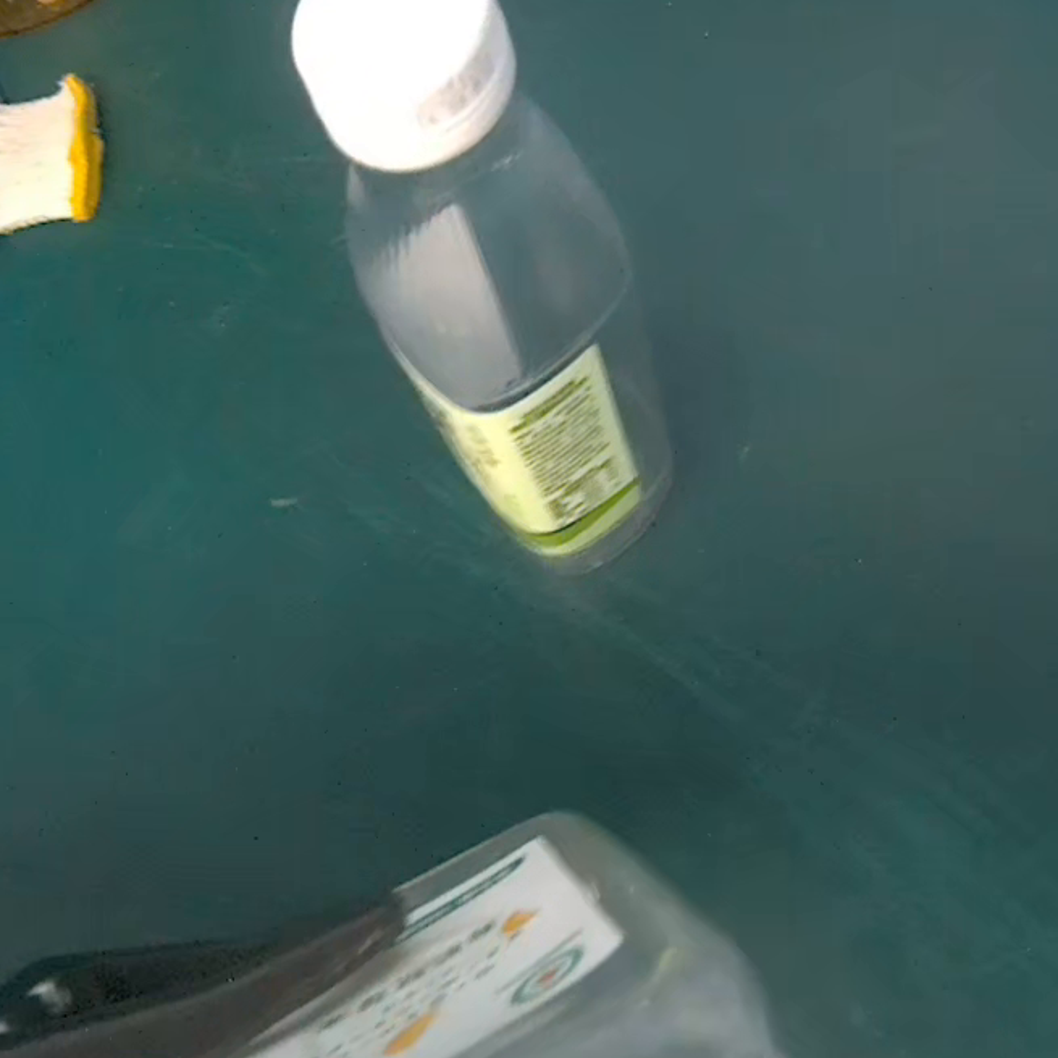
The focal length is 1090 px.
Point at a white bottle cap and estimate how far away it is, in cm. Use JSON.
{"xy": [404, 52], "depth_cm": 20.3}
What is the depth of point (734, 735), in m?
0.353
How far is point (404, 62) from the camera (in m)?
0.203
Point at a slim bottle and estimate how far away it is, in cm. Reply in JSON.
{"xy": [478, 220], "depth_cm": 23.7}
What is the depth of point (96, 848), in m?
0.380
